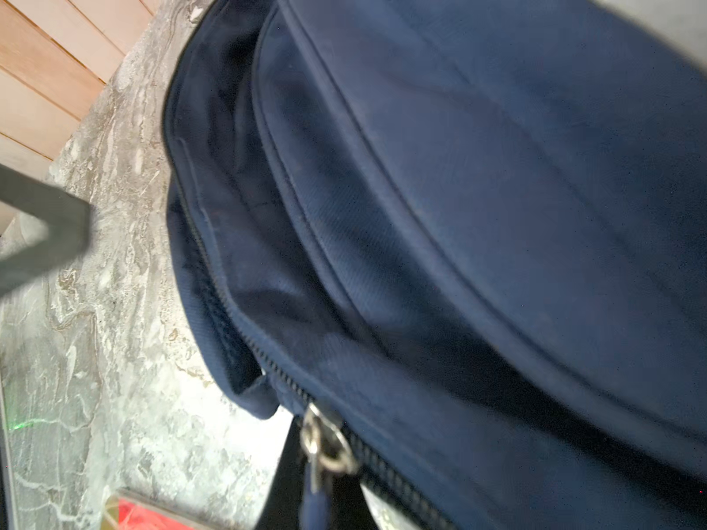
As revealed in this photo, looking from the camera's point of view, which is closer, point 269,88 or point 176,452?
point 269,88

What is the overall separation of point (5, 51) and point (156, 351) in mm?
441

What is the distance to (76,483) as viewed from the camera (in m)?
0.18

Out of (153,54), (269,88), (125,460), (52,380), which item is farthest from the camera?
(153,54)

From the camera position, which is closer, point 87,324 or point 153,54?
point 87,324

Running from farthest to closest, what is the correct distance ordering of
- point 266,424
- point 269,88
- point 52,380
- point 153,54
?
point 153,54 → point 52,380 → point 266,424 → point 269,88

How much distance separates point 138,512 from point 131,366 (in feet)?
0.28

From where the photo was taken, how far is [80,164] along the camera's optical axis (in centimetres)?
30.8

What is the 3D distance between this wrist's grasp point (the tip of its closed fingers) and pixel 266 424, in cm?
7.4

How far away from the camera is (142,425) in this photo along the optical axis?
0.18 meters

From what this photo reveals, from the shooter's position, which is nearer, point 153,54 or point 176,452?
point 176,452

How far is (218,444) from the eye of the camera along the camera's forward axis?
0.16 meters

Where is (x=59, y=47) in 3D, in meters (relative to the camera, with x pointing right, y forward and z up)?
(-0.393, 0.338, 0.275)

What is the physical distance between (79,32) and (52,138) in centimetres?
14.4

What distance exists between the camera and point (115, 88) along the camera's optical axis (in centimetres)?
33.1

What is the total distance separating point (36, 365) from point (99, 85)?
0.38 m

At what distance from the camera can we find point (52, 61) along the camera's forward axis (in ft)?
1.11

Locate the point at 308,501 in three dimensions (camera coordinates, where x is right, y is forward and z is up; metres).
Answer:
(-0.010, 0.062, -0.046)

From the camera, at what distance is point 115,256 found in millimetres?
237

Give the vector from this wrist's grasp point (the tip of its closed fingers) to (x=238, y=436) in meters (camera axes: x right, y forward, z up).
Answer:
(-0.048, 0.062, -0.039)

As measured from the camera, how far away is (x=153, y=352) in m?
0.19

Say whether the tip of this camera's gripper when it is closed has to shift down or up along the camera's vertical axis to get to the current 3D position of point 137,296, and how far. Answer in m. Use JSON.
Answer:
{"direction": "up", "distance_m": 0.026}

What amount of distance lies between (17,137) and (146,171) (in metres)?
0.30

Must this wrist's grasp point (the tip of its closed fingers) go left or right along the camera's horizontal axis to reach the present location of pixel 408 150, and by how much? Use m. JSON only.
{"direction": "right", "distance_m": 0.030}

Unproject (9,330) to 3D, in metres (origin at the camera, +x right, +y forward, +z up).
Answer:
(-0.363, 0.265, -0.065)

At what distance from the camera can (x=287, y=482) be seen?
66mm

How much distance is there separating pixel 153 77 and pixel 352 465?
40.6cm
